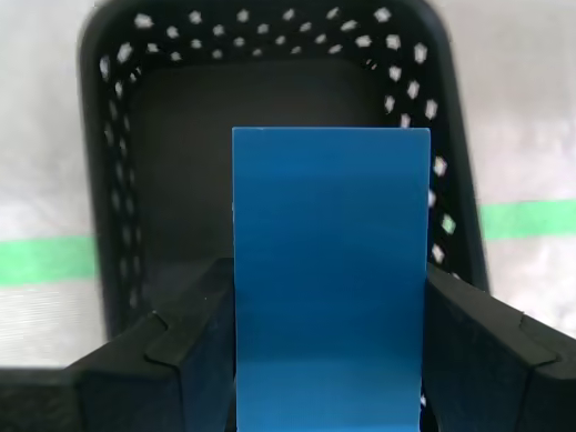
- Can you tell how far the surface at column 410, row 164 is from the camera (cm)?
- about 9.0 cm
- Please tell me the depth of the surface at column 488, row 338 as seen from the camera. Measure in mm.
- about 68 mm
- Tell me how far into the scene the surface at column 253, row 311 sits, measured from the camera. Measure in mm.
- about 92 mm
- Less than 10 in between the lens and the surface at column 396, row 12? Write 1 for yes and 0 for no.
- 1
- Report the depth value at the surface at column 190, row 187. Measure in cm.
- about 20.0 cm
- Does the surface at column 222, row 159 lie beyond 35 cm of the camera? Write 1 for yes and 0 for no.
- 0
